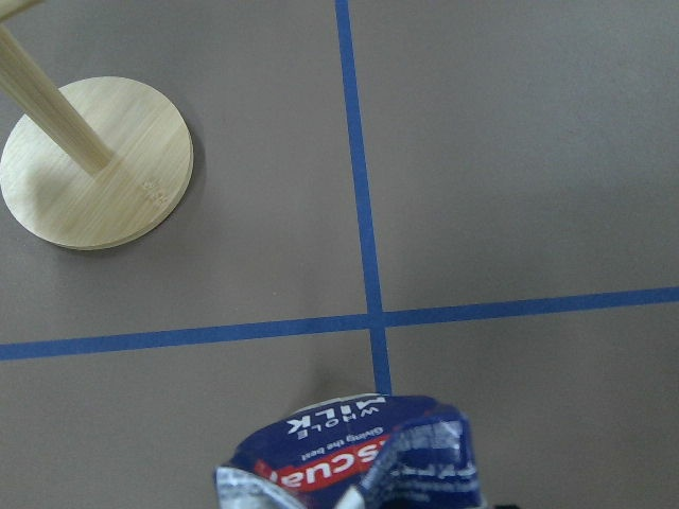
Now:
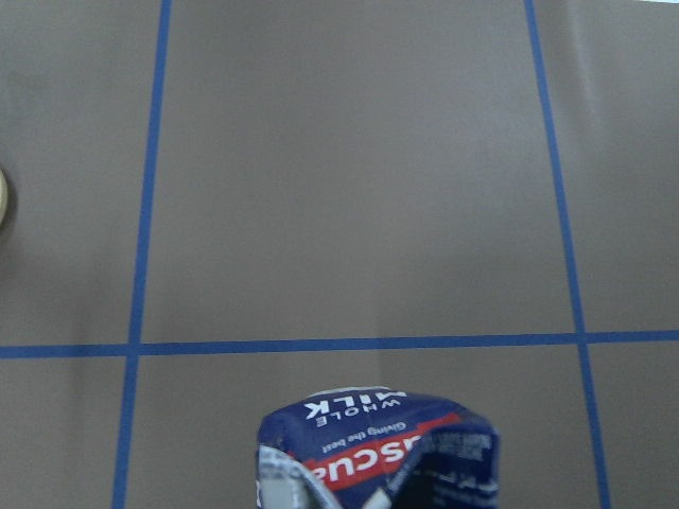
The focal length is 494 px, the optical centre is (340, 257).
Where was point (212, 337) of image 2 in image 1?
[470, 298]
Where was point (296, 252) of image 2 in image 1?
[552, 184]
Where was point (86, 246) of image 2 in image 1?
[295, 198]
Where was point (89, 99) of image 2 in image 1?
[266, 24]
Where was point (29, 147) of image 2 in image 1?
[206, 88]
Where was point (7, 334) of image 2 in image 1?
[220, 313]
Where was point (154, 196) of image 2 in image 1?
[364, 131]
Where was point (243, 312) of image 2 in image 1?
[501, 263]
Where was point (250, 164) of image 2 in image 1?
[473, 82]
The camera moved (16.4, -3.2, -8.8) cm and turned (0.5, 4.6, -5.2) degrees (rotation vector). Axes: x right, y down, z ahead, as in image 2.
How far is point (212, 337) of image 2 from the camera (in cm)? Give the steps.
Same point in image 1: (470, 298)
Lens distortion: small
With the camera's turn undone = (470, 298) rotated by (-0.5, -4.6, 5.2) degrees = (424, 311)
Parallax in x = 424 − 212 = 212 px
Pixels from centre = 424 − 340 = 84 px
Depth = (focal length × move right − pixels from centre × move ahead) ÷ parallax = (494 × 16.4 − 84 × (-8.8)) ÷ 212 = (8101.6 − (-739.2)) ÷ 212 = 8840.8 ÷ 212 = 41.7 cm
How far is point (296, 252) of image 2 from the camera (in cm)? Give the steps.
Same point in image 1: (552, 184)
Lens distortion: small
With the camera's turn undone = (552, 184) rotated by (-0.5, -4.6, 5.2) degrees = (512, 208)
Parallax in x = 512 − 296 = 216 px
Pixels from centre = 512 − 340 = 172 px
Depth = (focal length × move right − pixels from centre × move ahead) ÷ parallax = (494 × 16.4 − 172 × (-8.8)) ÷ 216 = (8101.6 − (-1513.6)) ÷ 216 = 9615.2 ÷ 216 = 44.5 cm
